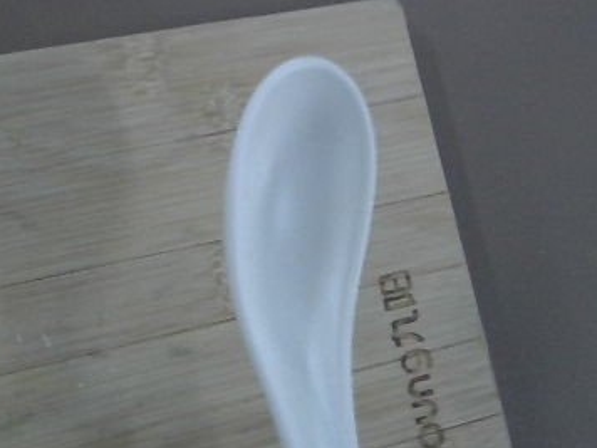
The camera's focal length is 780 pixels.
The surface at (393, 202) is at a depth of 242 millimetres.
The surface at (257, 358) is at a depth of 159 millimetres.
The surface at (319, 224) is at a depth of 174 millimetres.
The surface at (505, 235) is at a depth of 264 millimetres.
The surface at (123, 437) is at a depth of 219 millimetres.
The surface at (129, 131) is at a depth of 228 millimetres.
